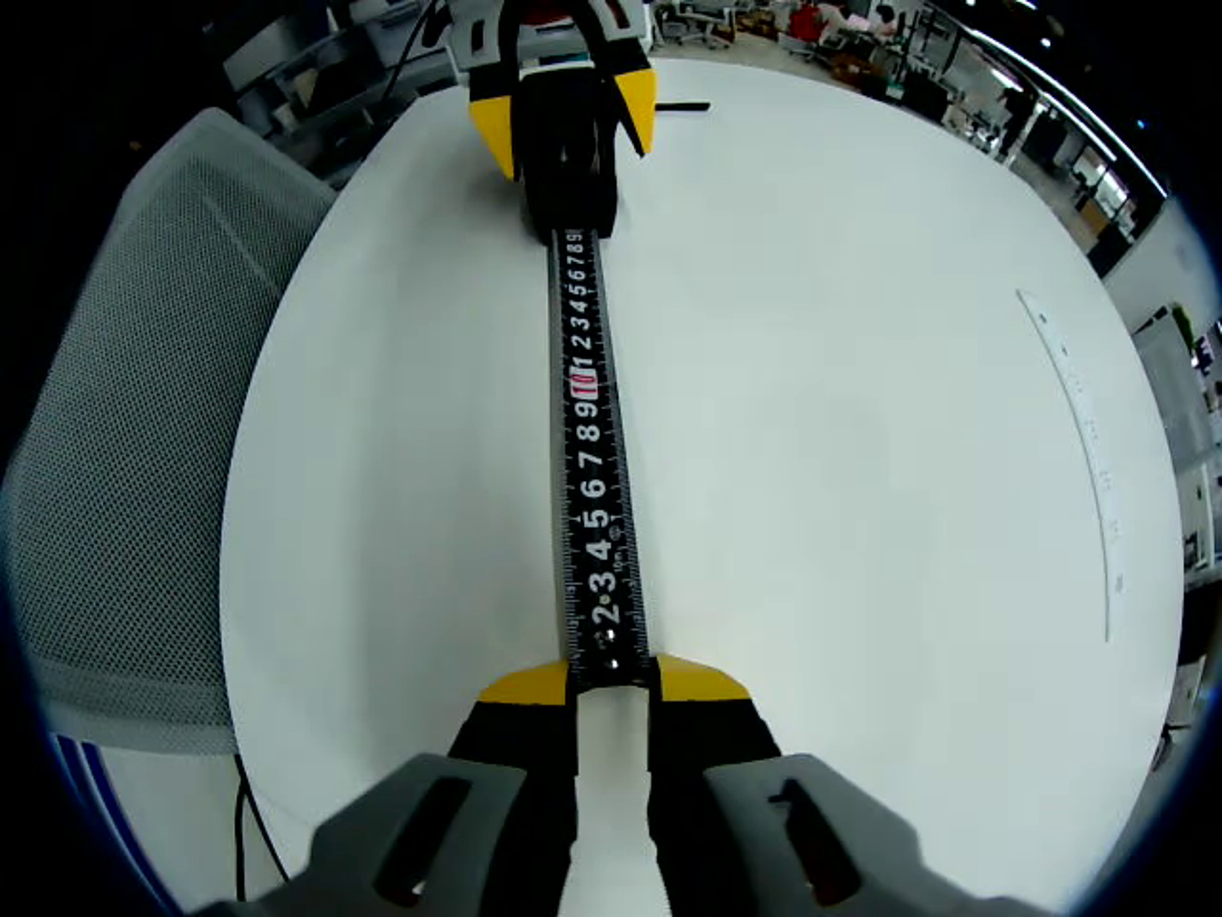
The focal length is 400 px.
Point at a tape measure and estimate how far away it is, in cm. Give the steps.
Location: (600, 572)
Opposite edges: (555, 462), (626, 454)
Span in pixels = √((626 - 555)² + (462 - 454)²) = 71 px
Actual span ≈ 2.3 cm
Depth = focal length · actual span / span in pixels = 400 · 2.3 / 71 = 13.0 cm
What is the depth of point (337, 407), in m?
0.16
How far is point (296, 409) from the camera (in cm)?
15.9
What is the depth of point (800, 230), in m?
0.19
